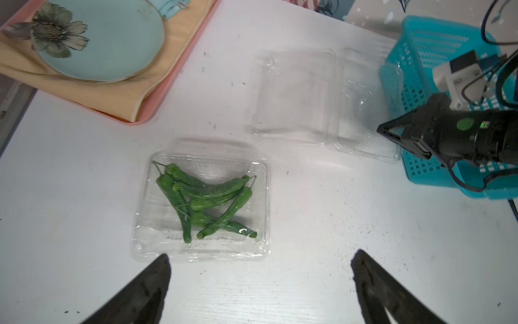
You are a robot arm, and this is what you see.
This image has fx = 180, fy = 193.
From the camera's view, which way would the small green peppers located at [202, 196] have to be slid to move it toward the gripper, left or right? right
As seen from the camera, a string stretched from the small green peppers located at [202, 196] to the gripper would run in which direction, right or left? right
